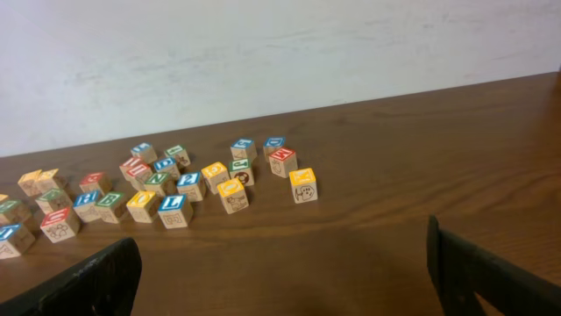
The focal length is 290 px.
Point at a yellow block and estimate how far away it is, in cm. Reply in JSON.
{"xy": [302, 176], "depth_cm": 35.7}
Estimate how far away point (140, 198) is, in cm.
37.6
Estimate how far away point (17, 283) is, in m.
0.327
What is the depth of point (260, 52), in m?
0.558
